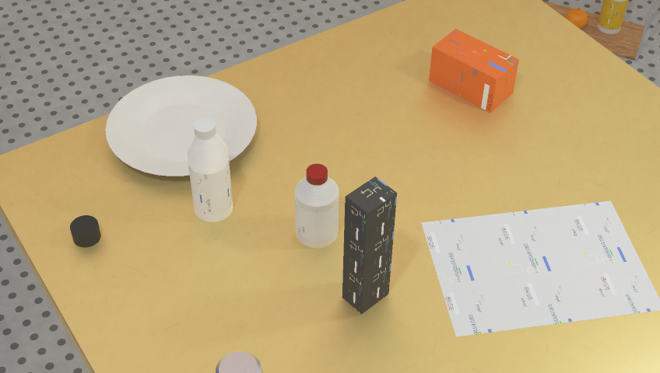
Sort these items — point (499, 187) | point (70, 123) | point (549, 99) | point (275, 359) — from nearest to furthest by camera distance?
point (275, 359), point (499, 187), point (549, 99), point (70, 123)

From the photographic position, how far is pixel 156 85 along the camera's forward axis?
1656 millimetres

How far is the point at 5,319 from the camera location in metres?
2.146

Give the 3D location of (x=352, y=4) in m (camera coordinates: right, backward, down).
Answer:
(0.067, -2.979, -0.552)

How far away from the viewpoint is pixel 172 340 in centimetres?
131.8

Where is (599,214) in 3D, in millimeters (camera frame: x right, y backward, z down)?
(407, -1485, 43)

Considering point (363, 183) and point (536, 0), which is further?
point (536, 0)

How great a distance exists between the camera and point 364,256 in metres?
1.262

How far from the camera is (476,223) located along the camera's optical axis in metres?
1.471

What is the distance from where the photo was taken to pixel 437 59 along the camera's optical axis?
5.440 ft

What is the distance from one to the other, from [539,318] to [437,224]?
21.5 cm

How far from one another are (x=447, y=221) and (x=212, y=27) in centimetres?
159.7

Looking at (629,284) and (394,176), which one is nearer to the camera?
(629,284)

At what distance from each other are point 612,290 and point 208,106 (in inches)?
28.00

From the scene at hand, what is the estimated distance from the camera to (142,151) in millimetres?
1564

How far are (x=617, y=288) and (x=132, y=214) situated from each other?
0.714 m

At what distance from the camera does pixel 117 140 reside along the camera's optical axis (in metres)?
1.565
